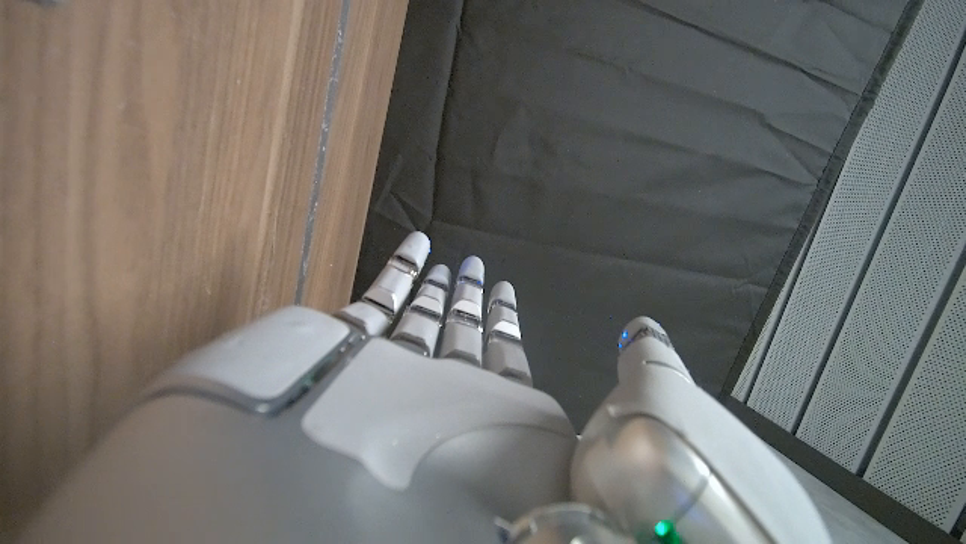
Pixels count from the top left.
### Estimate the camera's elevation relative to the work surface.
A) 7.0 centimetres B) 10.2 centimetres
B

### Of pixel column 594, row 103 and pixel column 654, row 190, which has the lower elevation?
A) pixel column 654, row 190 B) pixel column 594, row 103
B

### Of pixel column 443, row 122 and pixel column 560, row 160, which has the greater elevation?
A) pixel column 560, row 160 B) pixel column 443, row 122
A

